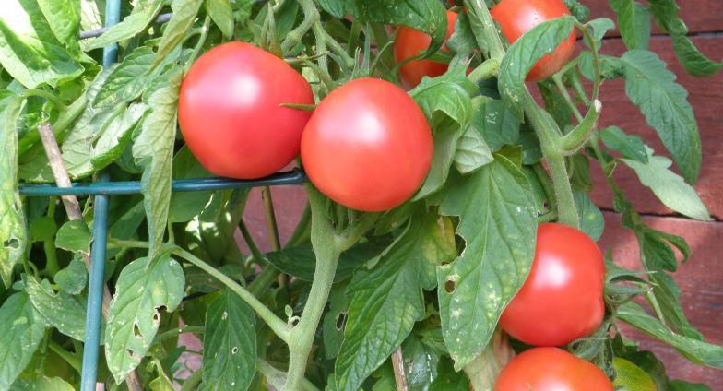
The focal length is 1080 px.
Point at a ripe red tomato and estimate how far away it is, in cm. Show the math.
Location: (242, 111)
Edge pixels: (219, 45), (265, 175)
Size in pixels = sqrt((265 - 219)^2 + (175 - 45)^2) = 138 px
Actual size: about 6.7 cm
Distance from the camera = focal length * actual size / size in pixels = 1080 * 6.7 / 138 = 52.4 cm
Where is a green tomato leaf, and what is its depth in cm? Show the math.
Location: (485, 254)
Edge pixels: (461, 367), (505, 159)
Size in pixels = sqrt((505 - 461)^2 + (367 - 159)^2) = 213 px
Actual size: about 10.7 cm
Distance from the camera = focal length * actual size / size in pixels = 1080 * 10.7 / 213 = 54.3 cm
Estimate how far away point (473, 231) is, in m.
0.550
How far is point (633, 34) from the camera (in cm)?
73.3
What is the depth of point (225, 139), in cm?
52.1
